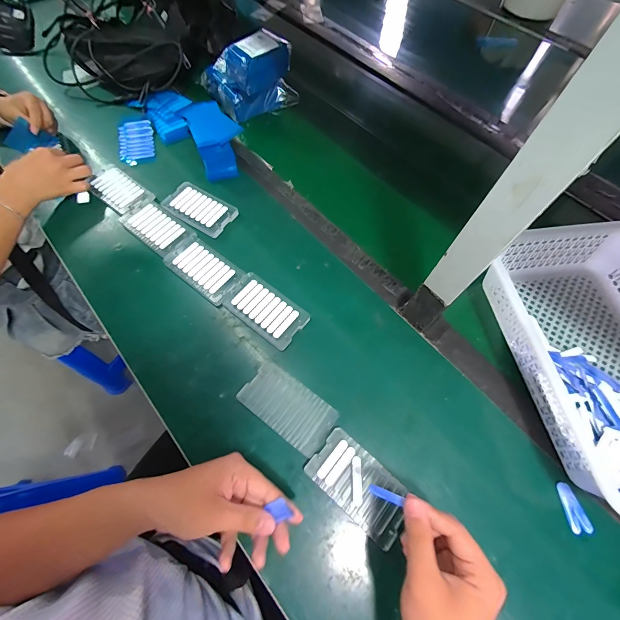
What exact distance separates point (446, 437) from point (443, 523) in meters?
0.15

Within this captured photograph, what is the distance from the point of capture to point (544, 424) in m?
0.39

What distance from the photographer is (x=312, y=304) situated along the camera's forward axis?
0.47 meters

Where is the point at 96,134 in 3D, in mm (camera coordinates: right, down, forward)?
(-455, -373, 657)

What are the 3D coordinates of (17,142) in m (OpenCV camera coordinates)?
(-0.517, -0.296, 0.545)

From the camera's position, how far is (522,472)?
38.4 centimetres

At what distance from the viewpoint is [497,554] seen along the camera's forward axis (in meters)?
0.35

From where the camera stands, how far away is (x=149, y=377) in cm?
42.6

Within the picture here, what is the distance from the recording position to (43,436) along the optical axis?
4.293 ft

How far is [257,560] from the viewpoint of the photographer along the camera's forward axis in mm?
296

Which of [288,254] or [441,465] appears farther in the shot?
[288,254]

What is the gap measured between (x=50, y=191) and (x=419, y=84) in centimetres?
81.5

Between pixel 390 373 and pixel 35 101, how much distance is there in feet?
2.56

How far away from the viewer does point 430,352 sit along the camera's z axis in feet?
1.46

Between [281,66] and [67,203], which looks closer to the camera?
[67,203]

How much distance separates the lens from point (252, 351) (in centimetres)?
44.0

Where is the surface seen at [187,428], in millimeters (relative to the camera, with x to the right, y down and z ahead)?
(-155, 150, 391)

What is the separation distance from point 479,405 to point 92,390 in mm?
1441

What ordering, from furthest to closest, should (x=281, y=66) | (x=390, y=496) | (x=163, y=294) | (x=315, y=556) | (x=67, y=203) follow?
(x=281, y=66) → (x=67, y=203) → (x=163, y=294) → (x=315, y=556) → (x=390, y=496)

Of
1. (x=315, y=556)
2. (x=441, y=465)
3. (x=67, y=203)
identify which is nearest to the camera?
(x=315, y=556)

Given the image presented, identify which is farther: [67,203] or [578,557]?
[67,203]

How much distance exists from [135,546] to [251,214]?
48.9 centimetres

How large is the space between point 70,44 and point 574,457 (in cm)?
113.8
